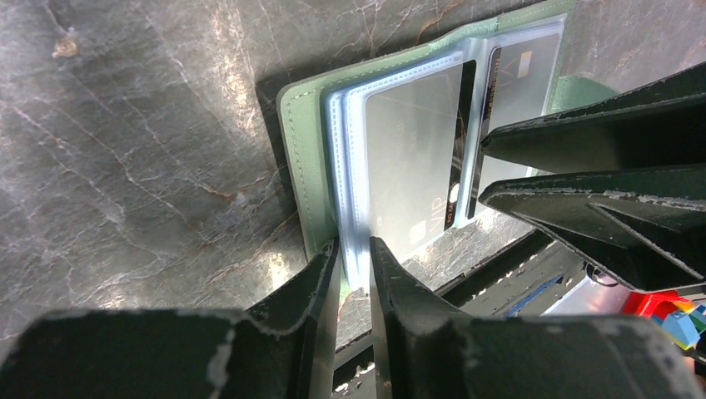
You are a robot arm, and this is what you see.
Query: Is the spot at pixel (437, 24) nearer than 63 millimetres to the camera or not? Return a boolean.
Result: False
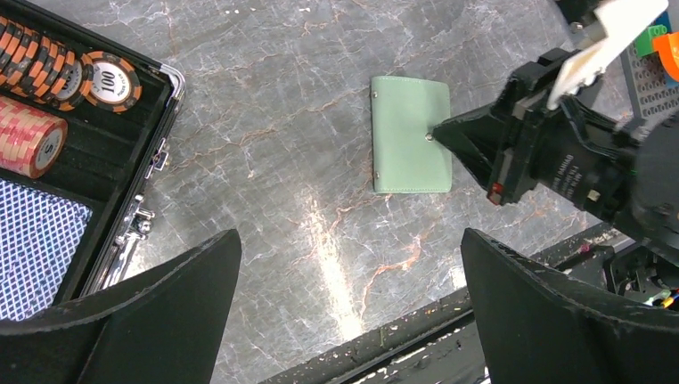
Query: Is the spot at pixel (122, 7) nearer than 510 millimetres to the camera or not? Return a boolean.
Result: True
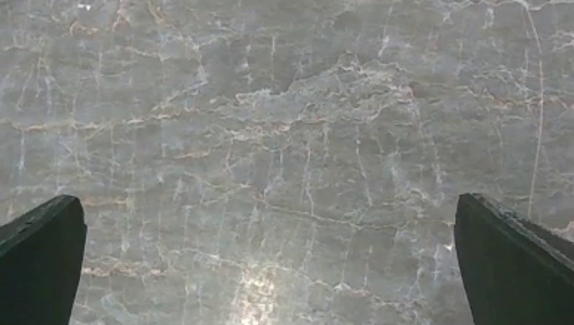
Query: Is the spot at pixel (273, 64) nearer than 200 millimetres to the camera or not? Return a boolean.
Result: False
